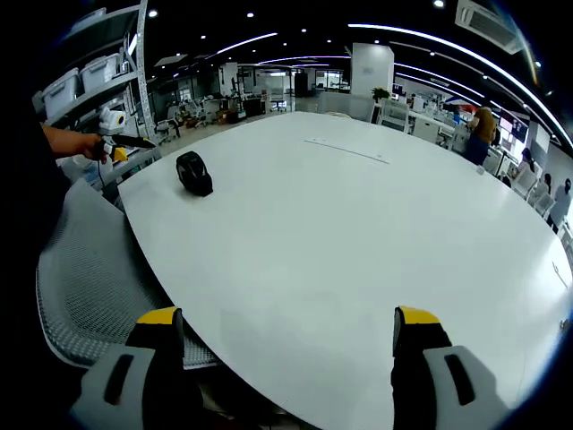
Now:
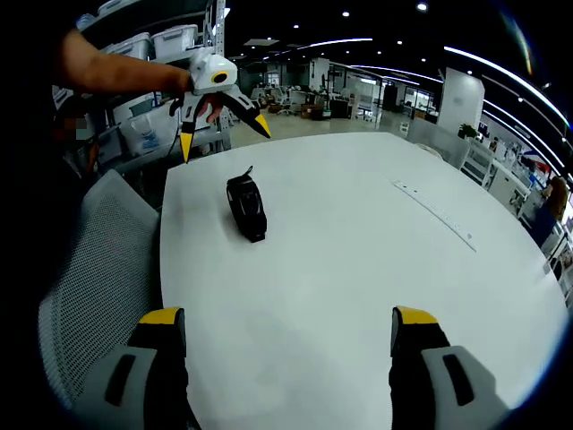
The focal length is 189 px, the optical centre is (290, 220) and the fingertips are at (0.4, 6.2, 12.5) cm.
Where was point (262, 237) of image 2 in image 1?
[210, 191]
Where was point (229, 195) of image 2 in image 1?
[180, 168]
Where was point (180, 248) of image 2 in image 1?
[150, 223]
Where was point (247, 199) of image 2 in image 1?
[195, 162]
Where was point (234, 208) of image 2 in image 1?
[185, 176]
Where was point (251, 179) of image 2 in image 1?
[194, 152]
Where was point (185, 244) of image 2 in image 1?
[152, 217]
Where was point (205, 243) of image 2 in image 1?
[168, 210]
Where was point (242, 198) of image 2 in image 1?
[191, 163]
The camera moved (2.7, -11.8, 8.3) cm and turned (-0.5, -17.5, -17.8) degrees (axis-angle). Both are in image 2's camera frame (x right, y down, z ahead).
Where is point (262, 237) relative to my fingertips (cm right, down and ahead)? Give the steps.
In image 1: (210, 191)
Lens distortion: too large to triangulate
Depth by eye: about 30.8 cm
Right of the camera = (x - centre x) * depth / focal length = (262 - 290) * 30.8 / 189 = -4.6 cm
Down from the camera = (y - centre y) * depth / focal length = (237 - 220) * 30.8 / 189 = 2.8 cm
Offset = (right, down, depth) - fingertips = (-4.6, 2.8, 30.8) - (0.4, 6.2, 12.5) = (-5.0, -3.4, 18.3) cm
Between the fingers? no
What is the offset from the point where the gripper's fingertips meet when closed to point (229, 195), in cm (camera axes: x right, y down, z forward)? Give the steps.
In image 1: (180, 168)
Lens distortion: too large to triangulate
Depth by eye: about 30.9 cm
Right of the camera: about -10.3 cm
Down from the camera: about -4.3 cm
Offset = (right, down, depth) - fingertips = (-10.3, -4.3, 30.9) - (0.4, 6.2, 12.5) = (-10.7, -10.5, 18.4) cm
Between the fingers? no
